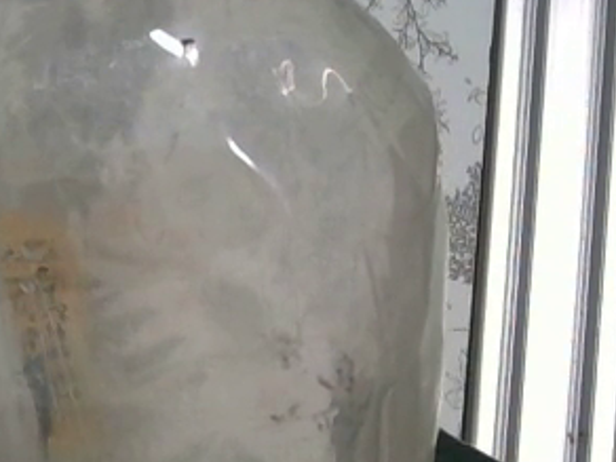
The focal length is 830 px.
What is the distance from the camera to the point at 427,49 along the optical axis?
0.391 m

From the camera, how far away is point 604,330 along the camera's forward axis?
37.8 cm

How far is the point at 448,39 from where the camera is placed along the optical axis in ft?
1.284

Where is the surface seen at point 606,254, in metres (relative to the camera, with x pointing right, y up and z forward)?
(0.128, -0.011, 0.381)

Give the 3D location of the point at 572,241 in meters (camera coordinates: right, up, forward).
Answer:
(0.114, -0.005, 0.382)

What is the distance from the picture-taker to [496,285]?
1.250ft

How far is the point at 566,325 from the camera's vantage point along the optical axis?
1.243ft

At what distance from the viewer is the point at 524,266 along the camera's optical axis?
0.381 metres

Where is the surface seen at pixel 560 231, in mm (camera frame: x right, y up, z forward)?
(109, -1, 382)

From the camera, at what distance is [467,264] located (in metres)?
0.382

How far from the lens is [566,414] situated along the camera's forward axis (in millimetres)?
375

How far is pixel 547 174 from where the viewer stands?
0.385 m
